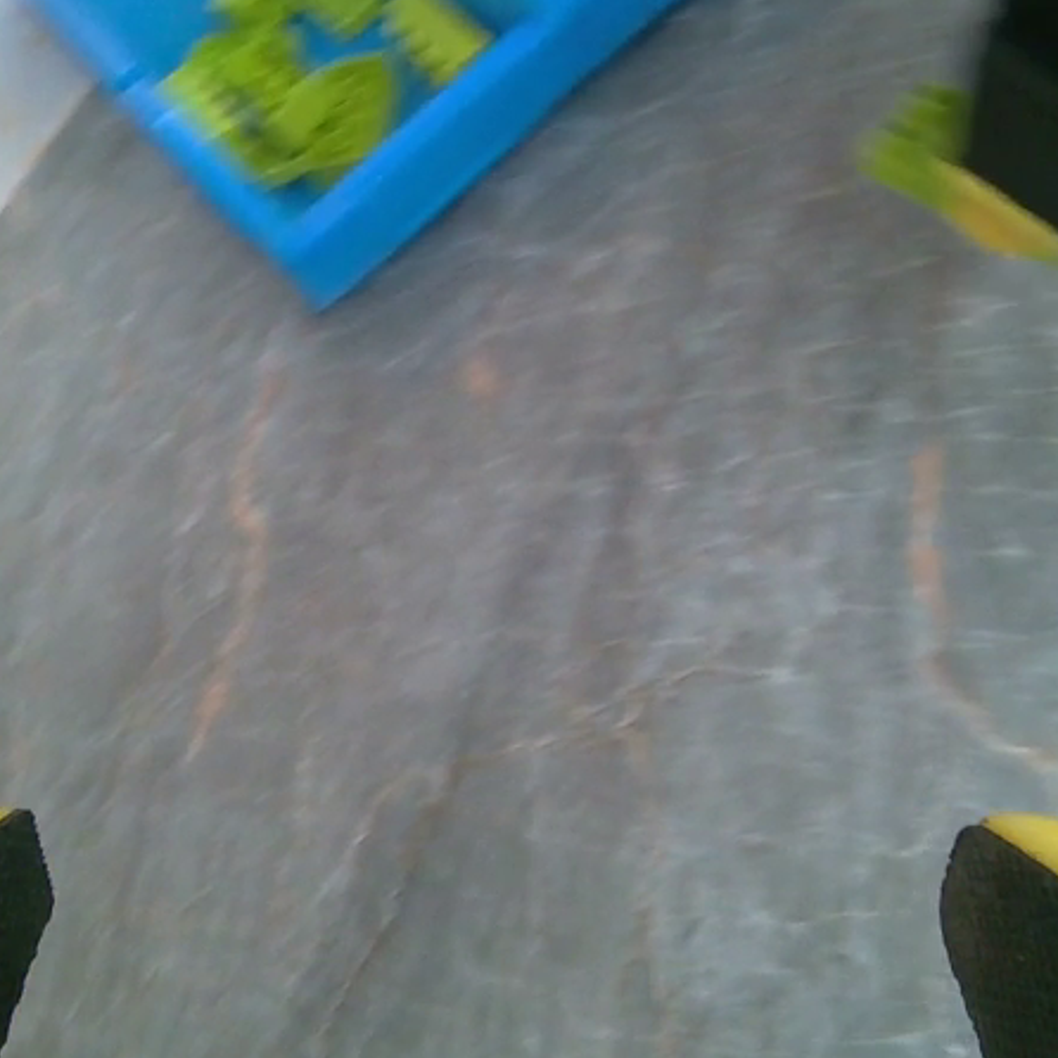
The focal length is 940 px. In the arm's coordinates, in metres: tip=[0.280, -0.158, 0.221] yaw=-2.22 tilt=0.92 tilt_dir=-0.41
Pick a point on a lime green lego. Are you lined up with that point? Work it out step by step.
Lime green lego: pixel (440, 39)
Where the gripper would land if lowered vertically: (720, 911)
Gap right in the image ≈ -0.078 m
Gap up in the image ≈ 0.358 m
Image right, in the arm's axes = (cos(yaw), sin(yaw)) = (cos(-2.22), sin(-2.22)) = (-0.605, -0.797)
Image up, in the arm's axes = (-sin(yaw), cos(yaw)) = (0.797, -0.605)
Move = gap right * image right + gap up * image up = -0.078 * (-0.605, -0.797) + 0.358 * (0.797, -0.605) = (0.333, -0.154) m
Target = tip + move = (0.280, -0.158) + (0.333, -0.154) = (0.613, -0.312) m
Distance to move = sqrt(0.333^2 + (-0.154)^2) = 0.367 m
Lined up (within 0.02 m)? 0.367 >= 0.02, so no
